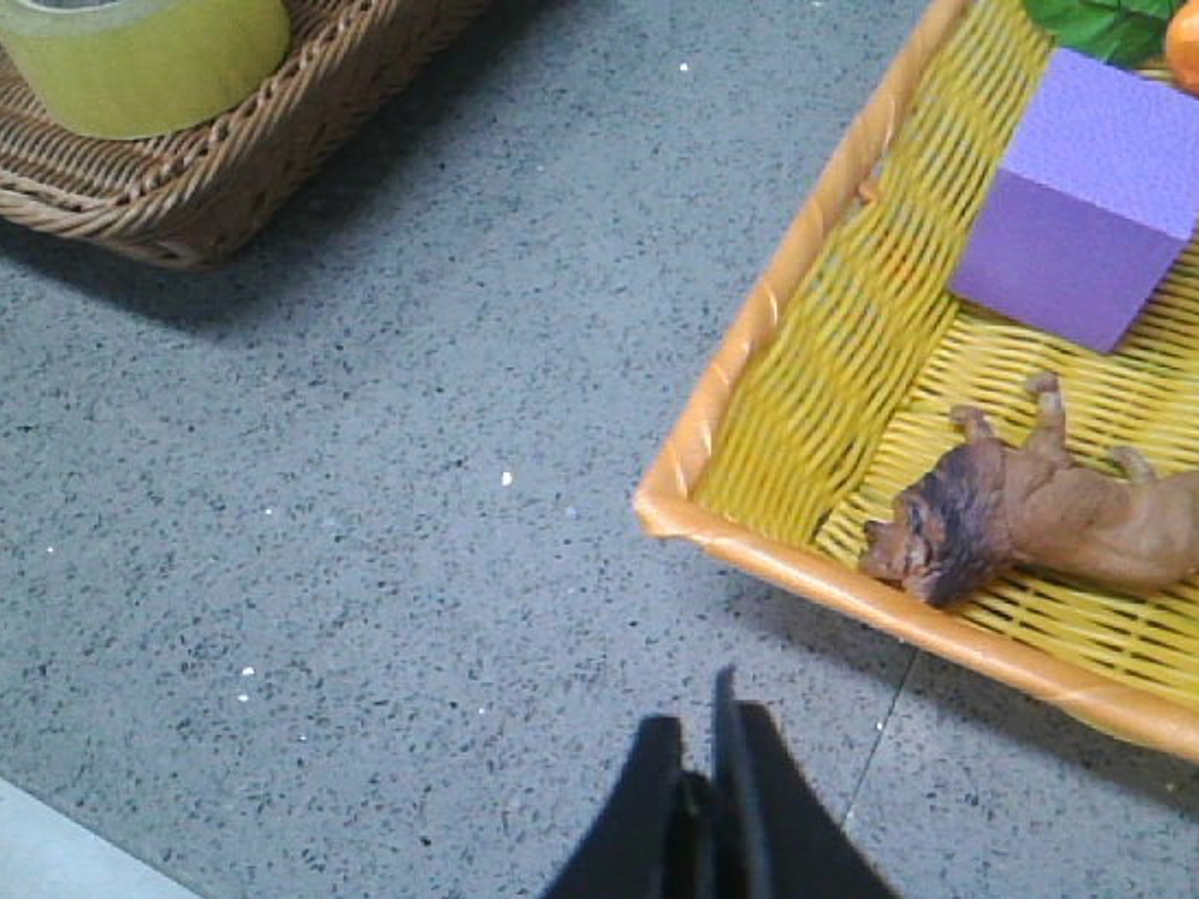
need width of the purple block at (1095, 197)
5.7 centimetres
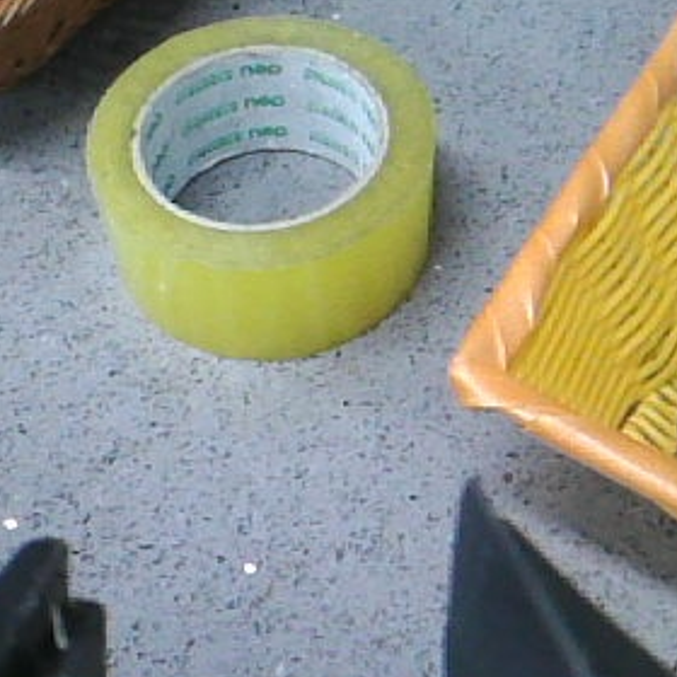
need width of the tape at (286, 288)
10.3 centimetres
